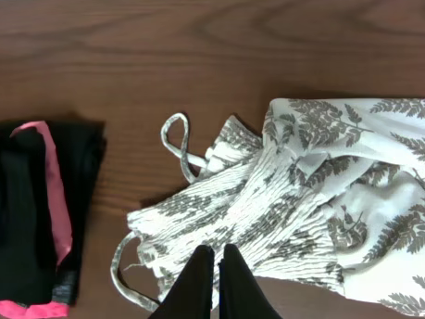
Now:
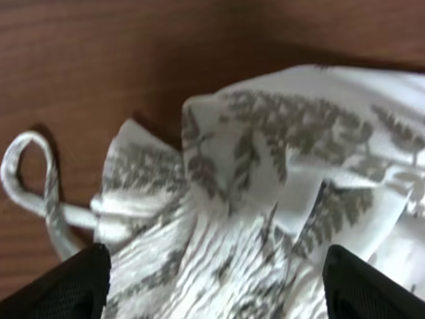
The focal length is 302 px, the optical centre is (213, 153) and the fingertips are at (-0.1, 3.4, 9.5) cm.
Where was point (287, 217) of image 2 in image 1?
[304, 165]
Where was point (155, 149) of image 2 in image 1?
[244, 129]
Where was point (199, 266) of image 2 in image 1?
[258, 174]
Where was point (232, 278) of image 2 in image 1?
[272, 187]
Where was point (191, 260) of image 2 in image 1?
[255, 171]
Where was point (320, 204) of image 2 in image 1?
[322, 168]
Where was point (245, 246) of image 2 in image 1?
[281, 171]
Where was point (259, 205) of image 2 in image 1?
[291, 152]
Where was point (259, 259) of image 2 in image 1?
[287, 181]
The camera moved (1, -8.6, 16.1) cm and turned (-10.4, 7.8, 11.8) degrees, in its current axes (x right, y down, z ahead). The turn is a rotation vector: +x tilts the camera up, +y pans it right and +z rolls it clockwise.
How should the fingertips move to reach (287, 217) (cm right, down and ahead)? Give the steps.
Match in image 1: (304, 165)
Lens distortion: small
With the camera's turn undone = (304, 165) rotated by (10.4, -7.8, -11.8) degrees = (257, 96)
Disparity in y = 96 - 217 = -121 px
Pixels from centre = 96 - 153 = -57 px
Depth = (focal length * move down - pixels from centre * move ahead) / disparity = (302 * (-8.6) - (-57) * 16.1) / (-121) = (-2597.2 - (-917.7)) / (-121) = -1679.5 / (-121) = 13.9 cm
Right of the camera = (x - centre x) * depth / focal length = (287 - 213) * 13.9 / 302 = 3.4 cm
Down from the camera = (y - centre y) * depth / focal length = (217 - 153) * 13.9 / 302 = 2.9 cm
From the fingertips = (right, down, depth) - fingertips = (3.4, 2.9, 13.9) - (-0.1, 3.4, 9.5) = (3.5, -0.5, 4.4) cm
Between the fingers? no
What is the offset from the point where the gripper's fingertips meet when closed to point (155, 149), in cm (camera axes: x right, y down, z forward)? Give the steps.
Match in image 1: (244, 129)
Lens distortion: small
With the camera's turn undone = (244, 129) rotated by (10.4, -7.8, -11.8) degrees = (192, 71)
Disparity in y = 71 - 149 = -78 px
Pixels from centre = 71 - 153 = -82 px
Depth = (focal length * move down - pixels from centre * move ahead) / disparity = (302 * (-8.6) - (-82) * 16.1) / (-78) = (-2597.2 - (-1320.2)) / (-78) = -1277 / (-78) = 16.4 cm
Right of the camera = (x - centre x) * depth / focal length = (155 - 213) * 16.4 / 302 = -3.1 cm
Down from the camera = (y - centre y) * depth / focal length = (149 - 153) * 16.4 / 302 = -0.2 cm
From the fingertips = (right, down, depth) - fingertips = (-3.1, -0.2, 16.4) - (-0.1, 3.4, 9.5) = (-3.0, -3.6, 6.9) cm
Between the fingers? no
